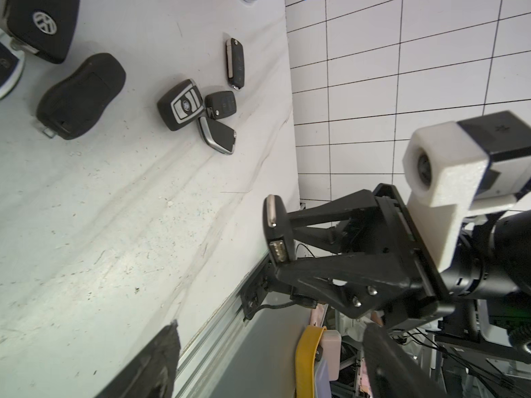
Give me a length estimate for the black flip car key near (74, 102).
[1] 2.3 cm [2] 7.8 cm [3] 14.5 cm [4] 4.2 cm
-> 2
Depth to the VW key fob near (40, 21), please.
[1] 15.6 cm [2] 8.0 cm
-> 1
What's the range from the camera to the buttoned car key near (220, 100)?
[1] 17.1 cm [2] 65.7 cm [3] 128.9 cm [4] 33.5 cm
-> 4
